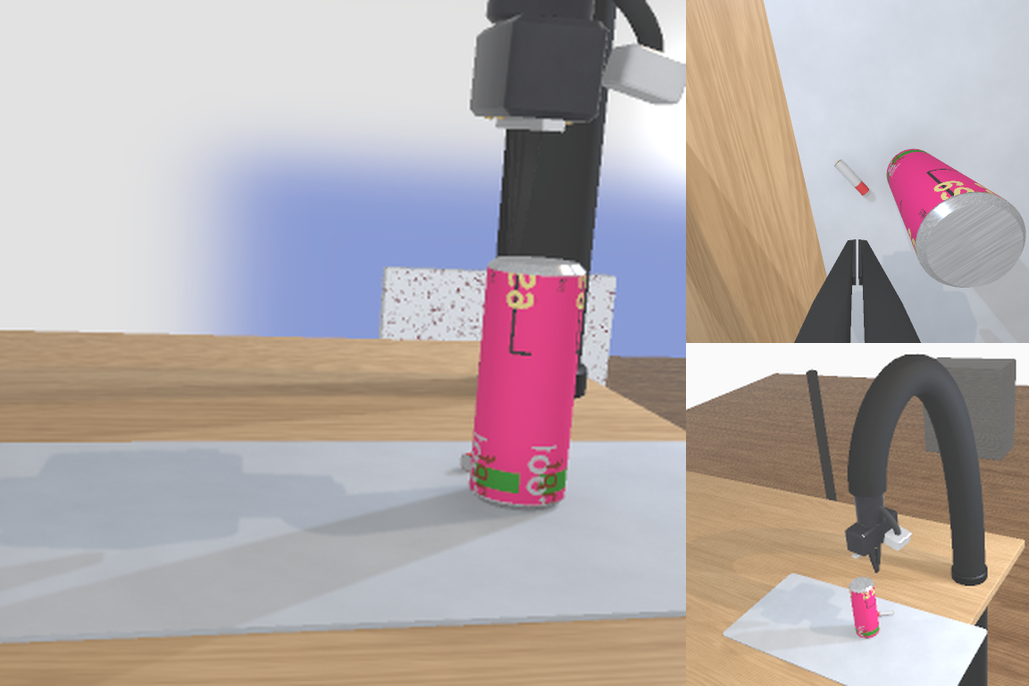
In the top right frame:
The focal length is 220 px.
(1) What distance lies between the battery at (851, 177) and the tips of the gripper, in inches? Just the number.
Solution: 4.7
